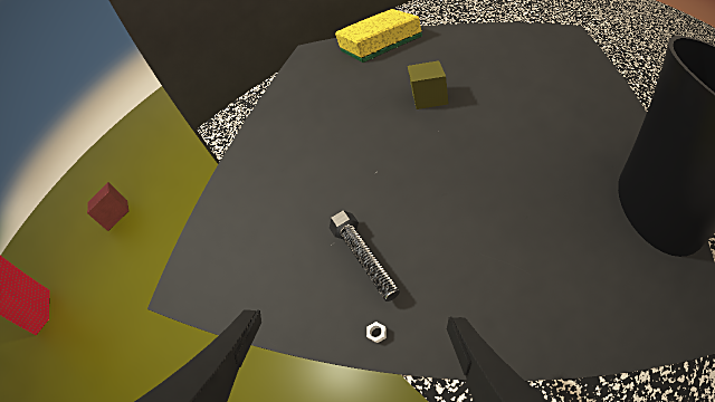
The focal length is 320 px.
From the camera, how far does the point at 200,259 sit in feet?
0.753

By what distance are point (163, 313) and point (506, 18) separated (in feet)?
1.718

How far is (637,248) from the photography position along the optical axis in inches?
5.64

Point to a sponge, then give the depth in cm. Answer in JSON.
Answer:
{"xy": [379, 35], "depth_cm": 33.8}

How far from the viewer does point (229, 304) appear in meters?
0.198

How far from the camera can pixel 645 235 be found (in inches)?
5.61

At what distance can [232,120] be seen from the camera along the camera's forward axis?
0.355 m

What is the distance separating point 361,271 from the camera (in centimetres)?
19.0

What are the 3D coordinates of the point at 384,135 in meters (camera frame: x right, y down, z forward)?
(0.023, -0.055, 0.261)

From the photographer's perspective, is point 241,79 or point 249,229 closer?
point 249,229

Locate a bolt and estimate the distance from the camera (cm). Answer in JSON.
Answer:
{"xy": [364, 256], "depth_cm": 18.3}

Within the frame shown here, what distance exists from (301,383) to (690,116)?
1201 mm

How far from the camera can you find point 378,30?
1.110 ft

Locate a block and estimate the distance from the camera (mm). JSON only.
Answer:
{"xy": [428, 85], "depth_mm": 253}

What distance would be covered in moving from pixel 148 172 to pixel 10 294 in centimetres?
155.4

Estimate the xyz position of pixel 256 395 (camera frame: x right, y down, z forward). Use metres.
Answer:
(-0.379, 0.730, 0.997)

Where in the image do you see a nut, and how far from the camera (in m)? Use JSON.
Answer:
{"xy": [373, 327], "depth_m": 0.164}

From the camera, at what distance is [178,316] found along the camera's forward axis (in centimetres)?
20.1

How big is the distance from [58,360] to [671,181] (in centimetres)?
269.8

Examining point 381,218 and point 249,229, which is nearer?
point 381,218

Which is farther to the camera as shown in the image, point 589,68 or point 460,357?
point 589,68
